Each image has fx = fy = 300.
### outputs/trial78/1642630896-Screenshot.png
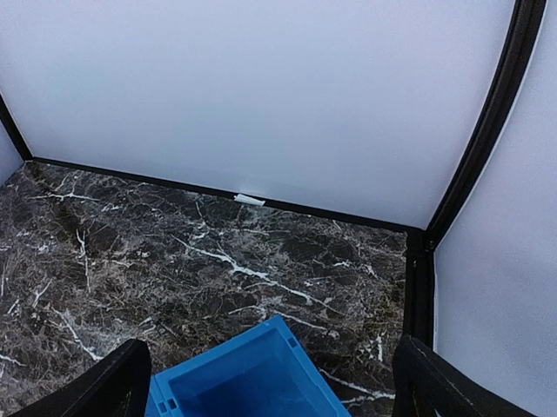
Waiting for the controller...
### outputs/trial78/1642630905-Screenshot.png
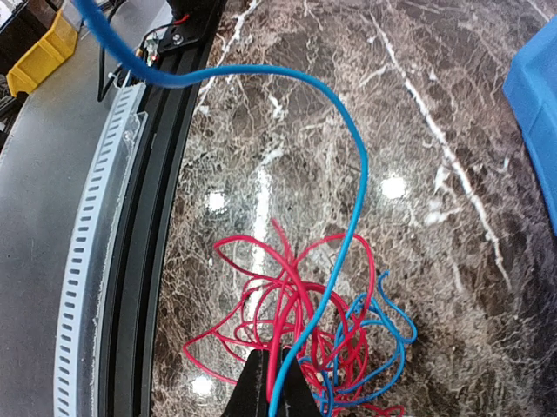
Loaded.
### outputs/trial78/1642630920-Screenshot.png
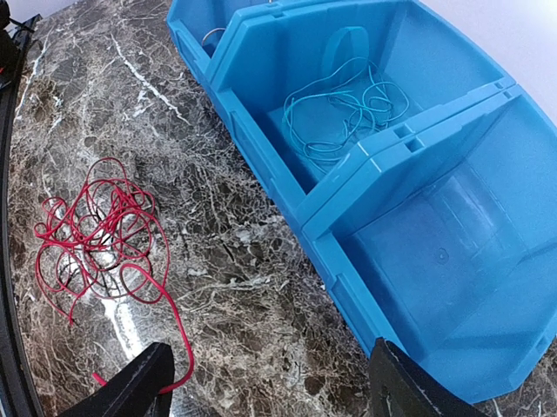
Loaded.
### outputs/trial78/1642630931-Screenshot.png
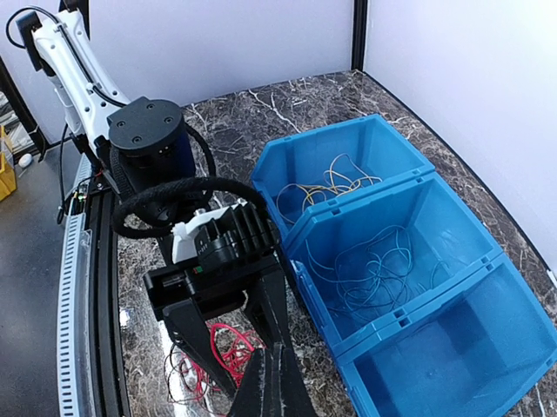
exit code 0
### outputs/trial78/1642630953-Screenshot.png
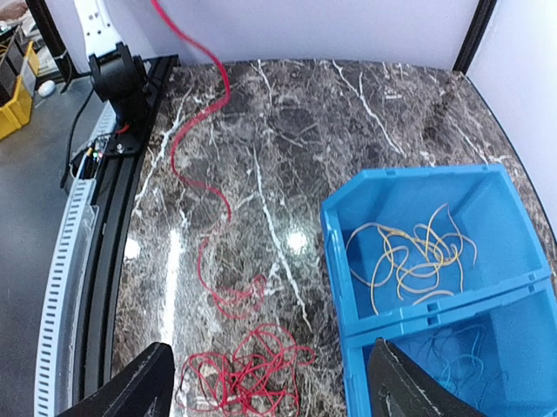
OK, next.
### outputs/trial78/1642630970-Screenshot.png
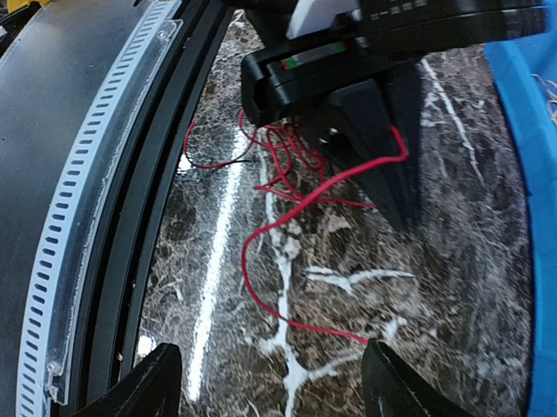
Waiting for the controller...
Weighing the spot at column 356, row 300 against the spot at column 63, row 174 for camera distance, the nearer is the spot at column 356, row 300.
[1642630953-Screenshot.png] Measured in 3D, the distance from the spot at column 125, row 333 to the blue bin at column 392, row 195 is 0.36 metres.
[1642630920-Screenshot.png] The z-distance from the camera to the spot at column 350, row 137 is 0.29 metres.
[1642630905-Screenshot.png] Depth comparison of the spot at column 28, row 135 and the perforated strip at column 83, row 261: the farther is the spot at column 28, row 135.
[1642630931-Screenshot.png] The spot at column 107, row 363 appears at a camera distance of 0.35 metres.
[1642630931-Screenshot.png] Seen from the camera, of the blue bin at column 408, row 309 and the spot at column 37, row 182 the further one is the spot at column 37, row 182.
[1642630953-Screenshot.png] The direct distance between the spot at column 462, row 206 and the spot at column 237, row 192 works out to 0.32 metres.
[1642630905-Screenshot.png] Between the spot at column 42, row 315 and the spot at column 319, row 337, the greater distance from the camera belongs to the spot at column 42, row 315.
